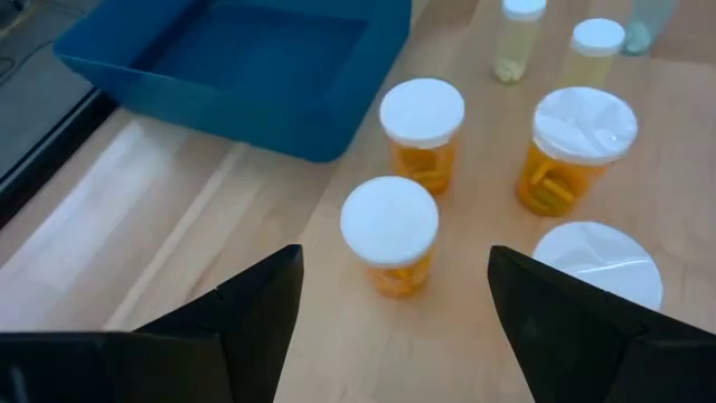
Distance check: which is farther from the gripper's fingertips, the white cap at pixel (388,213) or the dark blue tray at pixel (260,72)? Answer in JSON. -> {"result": "dark blue tray"}
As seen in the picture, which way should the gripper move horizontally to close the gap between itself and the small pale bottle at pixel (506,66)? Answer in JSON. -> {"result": "right"}
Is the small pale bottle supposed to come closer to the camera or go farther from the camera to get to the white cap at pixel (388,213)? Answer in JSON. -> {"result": "closer"}
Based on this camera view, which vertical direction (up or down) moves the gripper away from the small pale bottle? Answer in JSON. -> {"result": "down"}
